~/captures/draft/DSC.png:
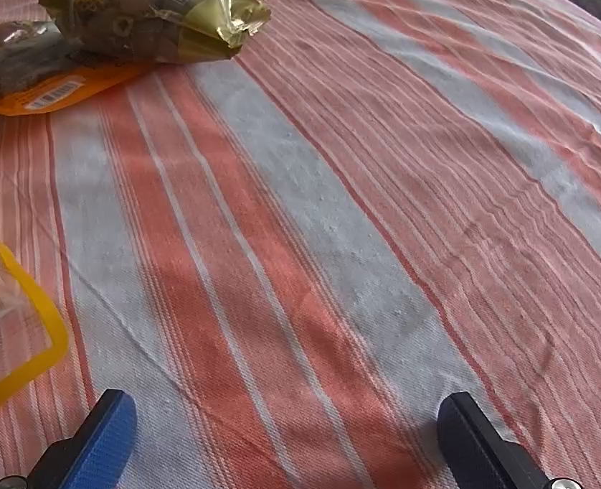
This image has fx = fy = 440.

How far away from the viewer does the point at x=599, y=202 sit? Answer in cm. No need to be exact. 17
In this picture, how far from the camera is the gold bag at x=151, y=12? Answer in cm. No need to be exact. 20
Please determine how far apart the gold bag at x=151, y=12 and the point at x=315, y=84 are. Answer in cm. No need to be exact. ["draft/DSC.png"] 9
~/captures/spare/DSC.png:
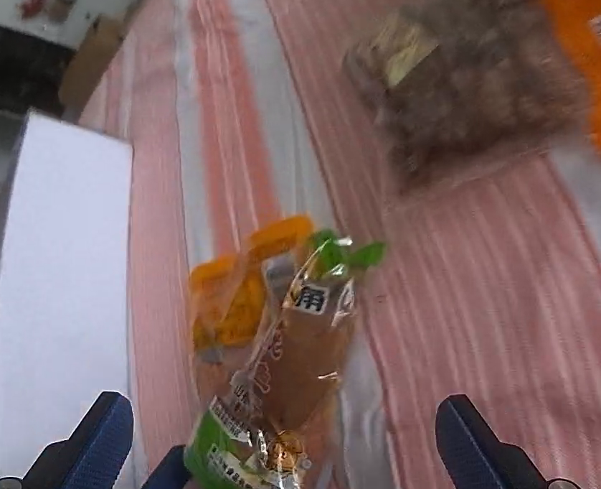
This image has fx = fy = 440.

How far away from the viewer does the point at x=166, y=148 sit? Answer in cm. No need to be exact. 31
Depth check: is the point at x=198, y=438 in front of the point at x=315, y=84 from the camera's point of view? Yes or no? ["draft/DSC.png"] yes
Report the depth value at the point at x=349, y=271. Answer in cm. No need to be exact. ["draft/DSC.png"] 14
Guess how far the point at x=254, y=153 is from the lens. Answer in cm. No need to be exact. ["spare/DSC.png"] 22
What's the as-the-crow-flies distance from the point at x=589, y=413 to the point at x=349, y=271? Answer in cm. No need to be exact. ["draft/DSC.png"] 9
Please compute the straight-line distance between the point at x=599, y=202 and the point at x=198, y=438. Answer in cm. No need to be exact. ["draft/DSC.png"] 19
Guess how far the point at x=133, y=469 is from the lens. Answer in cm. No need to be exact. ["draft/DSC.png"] 10
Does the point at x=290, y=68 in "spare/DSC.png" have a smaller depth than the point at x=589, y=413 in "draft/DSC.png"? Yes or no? no
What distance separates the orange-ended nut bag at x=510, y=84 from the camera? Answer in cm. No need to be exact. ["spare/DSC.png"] 13
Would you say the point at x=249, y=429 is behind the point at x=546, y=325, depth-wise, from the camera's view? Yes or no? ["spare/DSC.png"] yes
